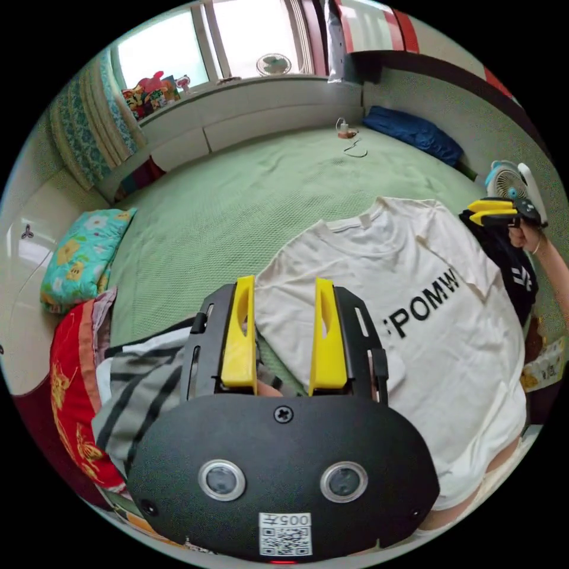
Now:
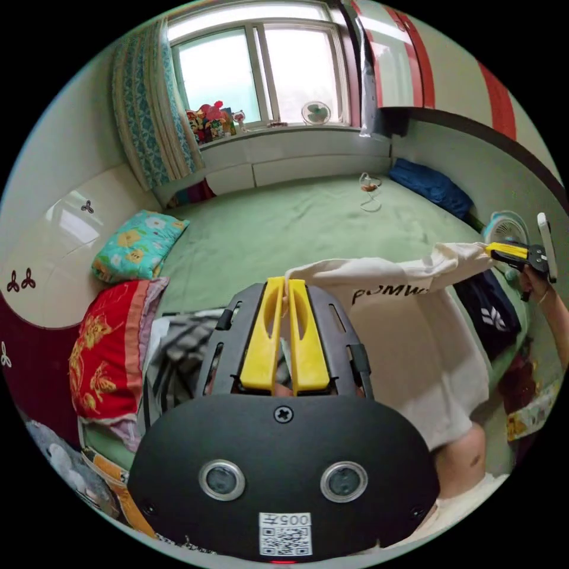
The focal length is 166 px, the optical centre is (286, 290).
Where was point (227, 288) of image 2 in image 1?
[186, 285]
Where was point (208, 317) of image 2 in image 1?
[159, 348]
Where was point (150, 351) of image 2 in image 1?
[106, 413]
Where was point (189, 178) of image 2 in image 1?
[132, 160]
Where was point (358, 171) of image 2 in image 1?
[329, 121]
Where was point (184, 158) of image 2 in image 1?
[123, 139]
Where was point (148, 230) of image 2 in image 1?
[88, 234]
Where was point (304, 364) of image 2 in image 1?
moved
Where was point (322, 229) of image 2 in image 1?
[304, 179]
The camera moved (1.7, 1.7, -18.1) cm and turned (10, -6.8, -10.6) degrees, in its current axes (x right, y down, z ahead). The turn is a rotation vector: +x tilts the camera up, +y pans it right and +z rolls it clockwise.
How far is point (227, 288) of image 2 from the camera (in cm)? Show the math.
Same point in image 1: (186, 285)
Lens distortion: too large to triangulate
Depth: about 52.2 cm
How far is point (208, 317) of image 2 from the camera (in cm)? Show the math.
Same point in image 1: (159, 348)
Lens distortion: too large to triangulate
Depth: about 37.0 cm
